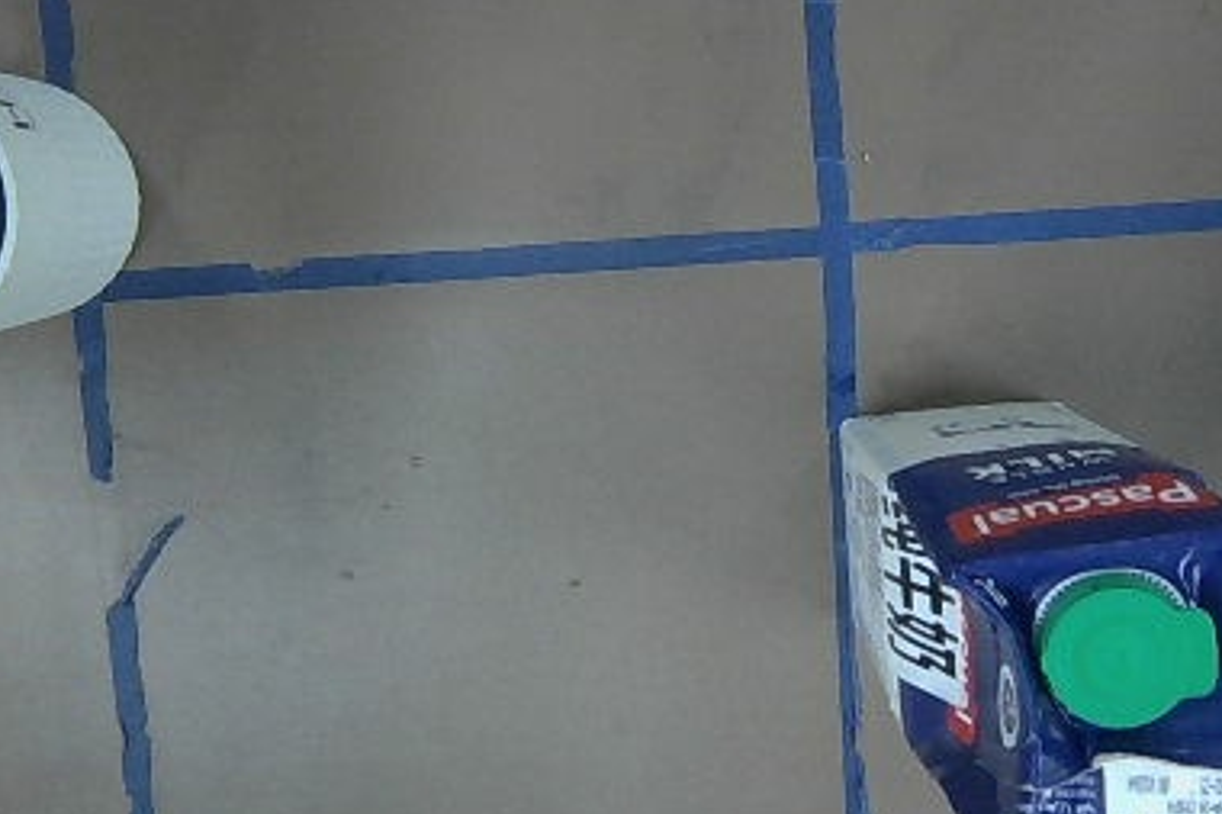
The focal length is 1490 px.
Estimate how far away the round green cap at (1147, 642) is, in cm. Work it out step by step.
Physical span ≈ 3.6 cm
Edges: (1042, 669), (1213, 626)
Span in the image = √((1213 - 1042)² + (669 - 626)²) = 176 px
Distance = focal length · physical span / span in the image = 1490 · 3.6 / 176 = 30.5 cm
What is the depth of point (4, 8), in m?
0.476
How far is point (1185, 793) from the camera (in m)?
0.311
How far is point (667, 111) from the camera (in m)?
0.486
